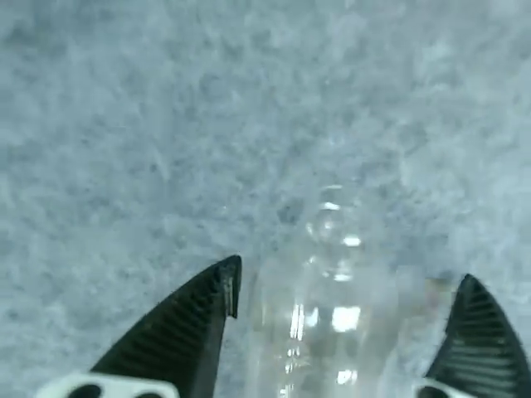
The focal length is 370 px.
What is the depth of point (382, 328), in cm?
12.7
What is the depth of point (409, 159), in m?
0.102
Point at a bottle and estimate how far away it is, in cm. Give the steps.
Pixel: (327, 314)
Opposite edges: (254, 288), (400, 298)
Apparent size = √((400 − 254)² + (298 − 288)²) = 146 px
Real size ≈ 4.8 cm
Distance from the camera = focal length × real size / apparent size = 370 × 4.8 / 146 = 12.2 cm
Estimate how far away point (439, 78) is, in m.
0.092
